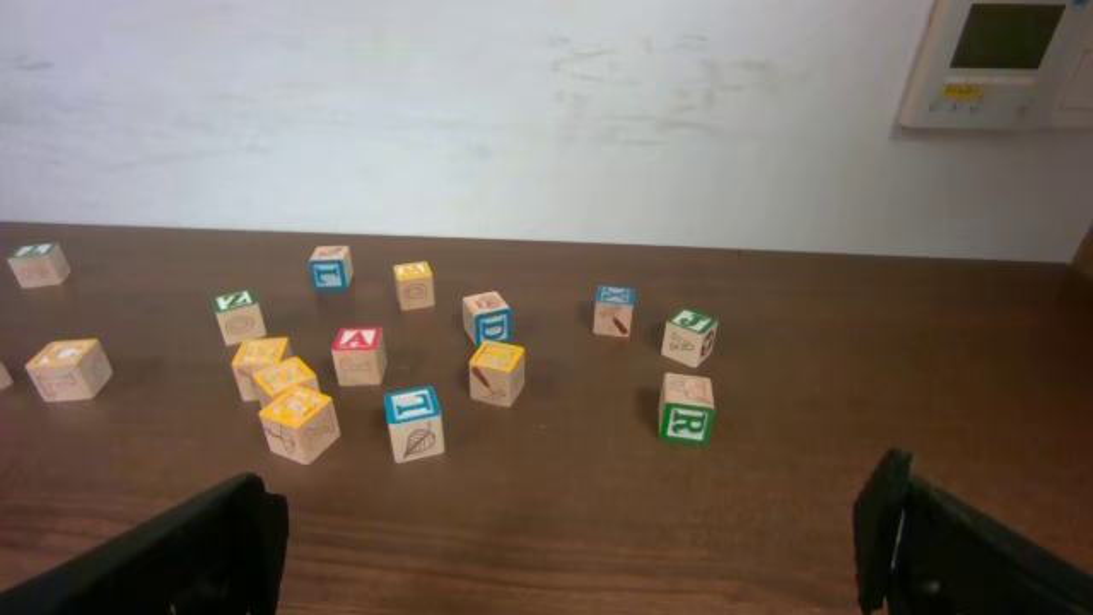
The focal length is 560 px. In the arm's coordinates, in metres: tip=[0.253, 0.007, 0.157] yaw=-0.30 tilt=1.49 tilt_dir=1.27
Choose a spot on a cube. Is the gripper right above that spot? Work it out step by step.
Cube: pixel (70, 369)
Spot straight below the gripper: below the image
Error right in the image ~ -0.311 m
Error up in the image ~ 0.227 m
Image right, in the arm's axes = (cos(yaw), sin(yaw)) = (cos(-0.30), sin(-0.30)) = (0.955, -0.296)
Image up, in the arm's axes = (-sin(yaw), cos(yaw)) = (0.296, 0.955)
Move = error right * image right + error up * image up = -0.311 * (0.955, -0.296) + 0.227 * (0.296, 0.955) = (-0.230, 0.309) m
Target = tip + move = (0.253, 0.007) + (-0.230, 0.309) = (0.023, 0.316) m
Distance to move = sqrt((-0.230)**2 + 0.309**2) = 0.385 m
Lined up (within 0.02 m)? 0.385 >= 0.02, so no
